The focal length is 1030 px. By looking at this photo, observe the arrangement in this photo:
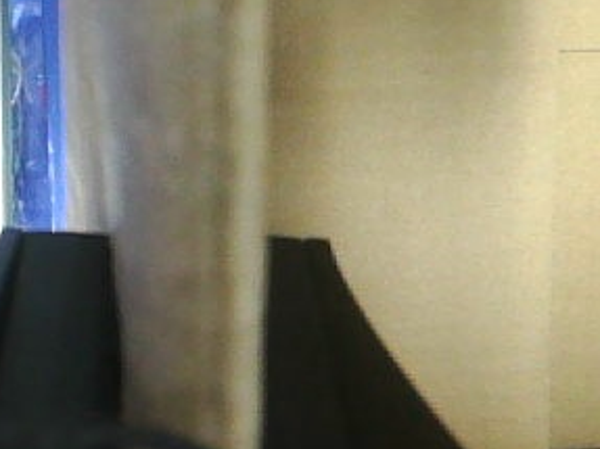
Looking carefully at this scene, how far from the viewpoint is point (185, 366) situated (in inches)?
3.45

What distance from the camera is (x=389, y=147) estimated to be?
12.61 inches

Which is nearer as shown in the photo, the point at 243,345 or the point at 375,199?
the point at 243,345

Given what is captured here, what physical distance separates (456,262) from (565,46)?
7.5cm

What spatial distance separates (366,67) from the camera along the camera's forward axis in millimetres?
314

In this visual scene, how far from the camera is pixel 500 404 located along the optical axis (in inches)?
13.62

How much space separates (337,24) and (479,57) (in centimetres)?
4.5

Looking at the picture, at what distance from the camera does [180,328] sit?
0.09m

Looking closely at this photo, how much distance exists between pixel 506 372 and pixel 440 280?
37 millimetres

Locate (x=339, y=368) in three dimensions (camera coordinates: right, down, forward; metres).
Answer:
(0.003, 0.013, 0.097)

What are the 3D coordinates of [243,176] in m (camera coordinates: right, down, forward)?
(-0.004, -0.004, 0.079)

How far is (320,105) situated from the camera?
1.033 feet

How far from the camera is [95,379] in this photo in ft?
0.31

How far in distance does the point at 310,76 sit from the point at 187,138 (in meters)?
0.24

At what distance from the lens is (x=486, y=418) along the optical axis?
13.53 inches

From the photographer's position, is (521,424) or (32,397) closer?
(32,397)

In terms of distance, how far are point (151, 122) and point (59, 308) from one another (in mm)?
27

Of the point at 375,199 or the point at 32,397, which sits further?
the point at 375,199

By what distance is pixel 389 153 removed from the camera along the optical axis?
0.32 m

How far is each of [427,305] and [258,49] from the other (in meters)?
0.26

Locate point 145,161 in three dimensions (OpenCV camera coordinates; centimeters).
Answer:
(-1.3, -0.5, 8.5)
